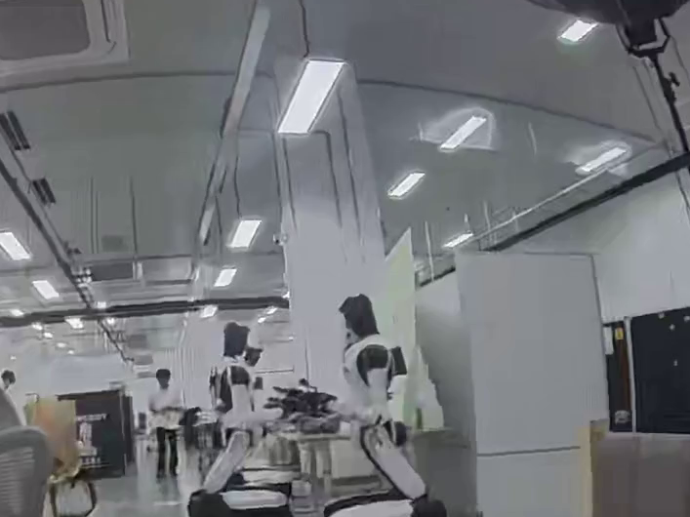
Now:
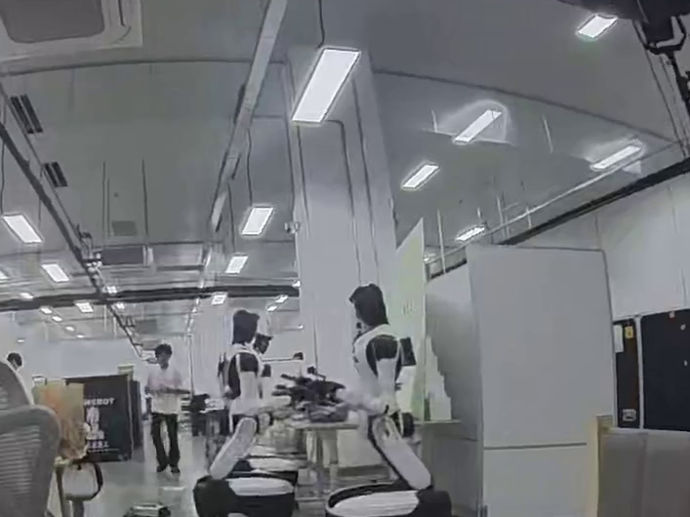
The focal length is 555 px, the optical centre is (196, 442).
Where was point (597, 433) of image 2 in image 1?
[590, 438]
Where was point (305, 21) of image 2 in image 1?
[290, 33]
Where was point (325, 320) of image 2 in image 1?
[315, 331]
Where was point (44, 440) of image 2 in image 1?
[37, 460]
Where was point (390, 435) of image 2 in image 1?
[383, 445]
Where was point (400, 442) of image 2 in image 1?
[393, 451]
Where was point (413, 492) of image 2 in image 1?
[407, 501]
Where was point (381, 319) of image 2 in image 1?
[371, 329]
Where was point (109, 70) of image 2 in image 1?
[95, 86]
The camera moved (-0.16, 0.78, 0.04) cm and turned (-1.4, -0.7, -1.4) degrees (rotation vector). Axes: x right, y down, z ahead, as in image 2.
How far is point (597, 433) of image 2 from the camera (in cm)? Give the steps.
In image 1: (590, 438)
Lens distortion: too large to triangulate
Depth by eye ≈ 109.3 cm
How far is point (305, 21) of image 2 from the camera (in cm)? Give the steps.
In image 1: (290, 33)
Lens distortion: too large to triangulate
Depth by eye ≈ 455.3 cm
